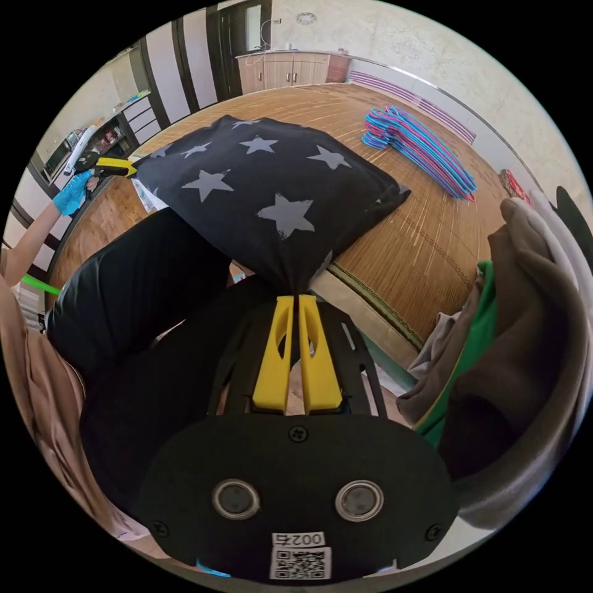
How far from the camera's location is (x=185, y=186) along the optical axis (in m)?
0.21

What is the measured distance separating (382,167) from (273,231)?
0.33m

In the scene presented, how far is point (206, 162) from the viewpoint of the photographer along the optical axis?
0.758 ft

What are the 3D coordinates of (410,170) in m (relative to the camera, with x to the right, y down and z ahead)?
(0.291, -0.336, 0.317)

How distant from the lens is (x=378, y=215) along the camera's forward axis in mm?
245

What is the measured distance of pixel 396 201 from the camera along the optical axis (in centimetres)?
26.0

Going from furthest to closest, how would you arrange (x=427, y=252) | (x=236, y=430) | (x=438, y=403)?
(x=427, y=252), (x=438, y=403), (x=236, y=430)

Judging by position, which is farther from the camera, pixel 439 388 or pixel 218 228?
pixel 218 228

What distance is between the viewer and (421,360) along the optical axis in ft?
0.67

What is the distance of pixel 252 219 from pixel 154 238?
0.523 feet

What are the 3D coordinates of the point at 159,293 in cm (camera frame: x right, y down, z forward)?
(-21.5, -1.0, 21.9)

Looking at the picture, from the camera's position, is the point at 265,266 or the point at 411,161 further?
the point at 411,161

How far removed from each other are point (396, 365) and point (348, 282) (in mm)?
139

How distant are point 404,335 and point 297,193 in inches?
9.99

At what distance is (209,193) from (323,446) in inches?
11.93

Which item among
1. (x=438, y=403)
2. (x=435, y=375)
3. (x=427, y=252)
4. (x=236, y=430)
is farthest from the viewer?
(x=427, y=252)

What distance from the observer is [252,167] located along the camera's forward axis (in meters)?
0.23

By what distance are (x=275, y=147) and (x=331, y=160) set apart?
109 millimetres

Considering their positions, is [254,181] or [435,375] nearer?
[435,375]

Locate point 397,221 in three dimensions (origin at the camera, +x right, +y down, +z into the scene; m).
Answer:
(0.174, -0.137, 0.256)

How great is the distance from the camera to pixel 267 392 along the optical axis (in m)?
0.06

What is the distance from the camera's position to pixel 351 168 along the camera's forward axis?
25.8 centimetres

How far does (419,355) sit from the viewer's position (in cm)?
20.8
